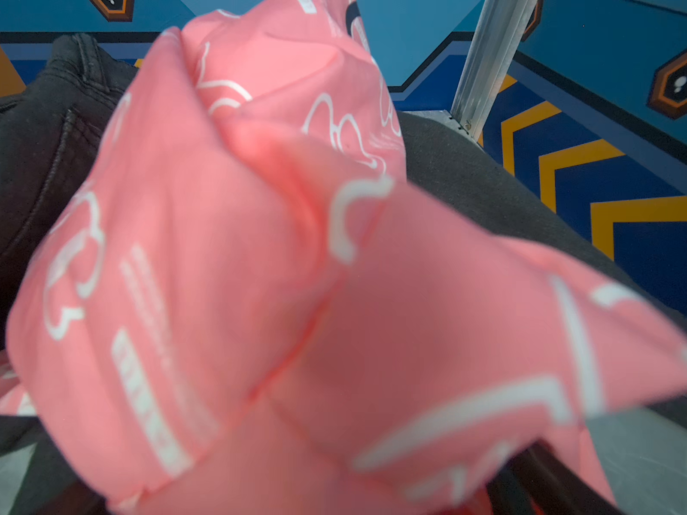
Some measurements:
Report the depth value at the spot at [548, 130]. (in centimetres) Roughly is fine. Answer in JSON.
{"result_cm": 35}
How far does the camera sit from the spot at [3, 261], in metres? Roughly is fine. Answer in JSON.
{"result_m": 0.11}
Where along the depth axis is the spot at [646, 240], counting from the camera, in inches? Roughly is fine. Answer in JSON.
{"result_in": 10}
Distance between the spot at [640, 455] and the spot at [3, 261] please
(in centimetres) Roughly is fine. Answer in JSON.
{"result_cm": 32}
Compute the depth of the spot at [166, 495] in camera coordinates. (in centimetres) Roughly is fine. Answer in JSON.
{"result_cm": 6}
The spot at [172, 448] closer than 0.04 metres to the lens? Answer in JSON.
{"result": false}
